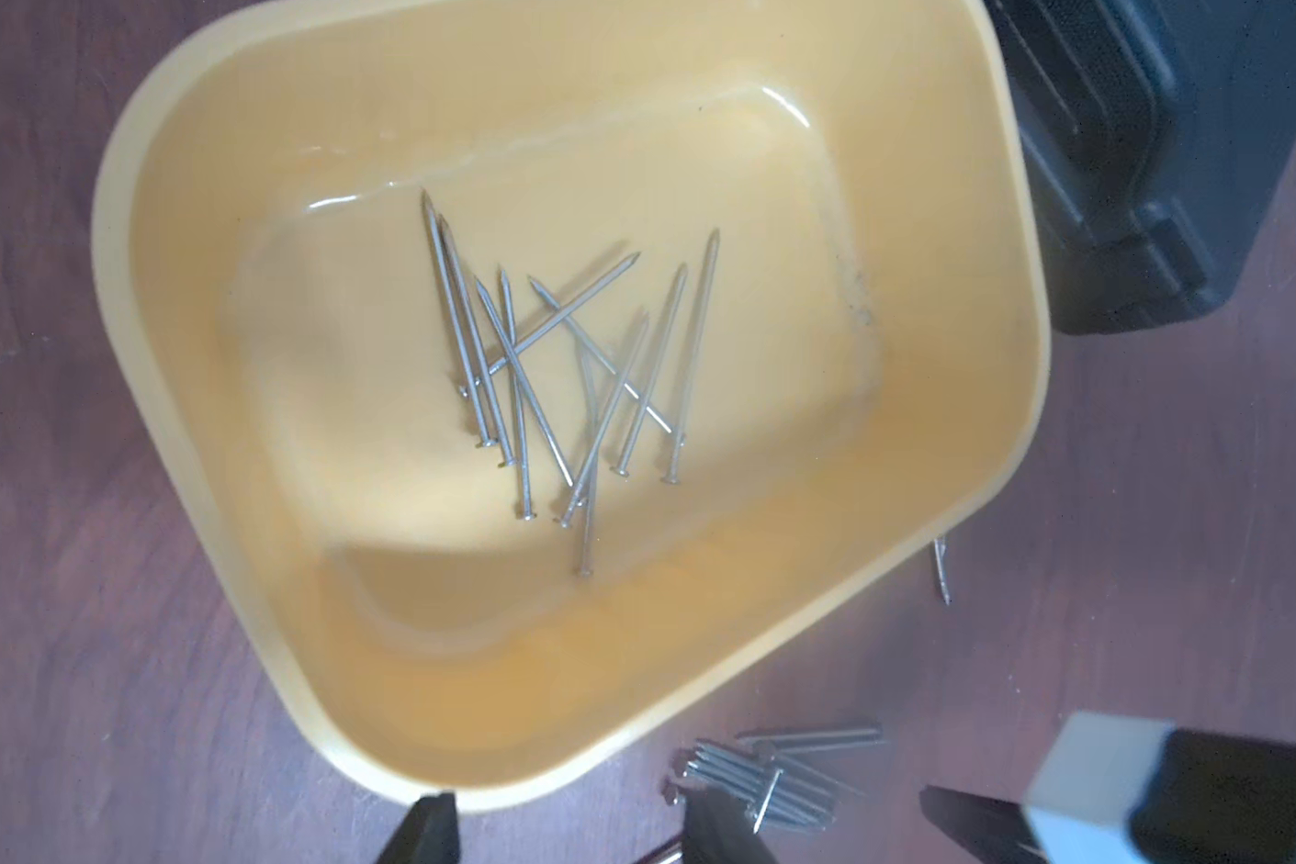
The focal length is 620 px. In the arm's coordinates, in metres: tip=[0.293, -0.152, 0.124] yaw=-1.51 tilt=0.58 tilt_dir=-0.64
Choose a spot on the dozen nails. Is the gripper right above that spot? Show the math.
Dozen nails: pixel (520, 362)
Where the gripper would land: (444, 619)
Gap right in the picture ≈ 0.025 m
Gap up in the picture ≈ 0.076 m
Picture right, in the arm's axes = (cos(yaw), sin(yaw)) = (cos(-1.51), sin(-1.51)) = (0.061, -0.998)
Picture up, in the arm's axes = (-sin(yaw), cos(yaw)) = (0.998, 0.061)
Move = gap right · picture right + gap up · picture up = 0.025 · (0.061, -0.998) + 0.076 · (0.998, 0.061) = (0.077, -0.020) m
Goal = tip + move = (0.293, -0.152) + (0.077, -0.020) = (0.370, -0.172) m
Distance to move = √(0.077² + (-0.020)²) = 0.080 m
Lined up (within 0.02 m)? 0.080 ≥ 0.02, so no
